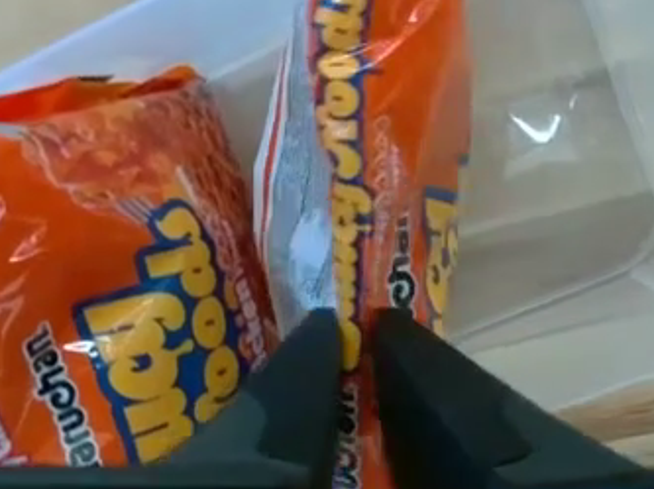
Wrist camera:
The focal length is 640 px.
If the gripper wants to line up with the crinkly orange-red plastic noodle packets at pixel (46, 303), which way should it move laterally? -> left
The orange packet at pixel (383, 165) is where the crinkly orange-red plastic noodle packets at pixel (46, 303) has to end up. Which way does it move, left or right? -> right
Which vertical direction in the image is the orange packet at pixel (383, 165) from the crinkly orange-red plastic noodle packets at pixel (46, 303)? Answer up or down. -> up
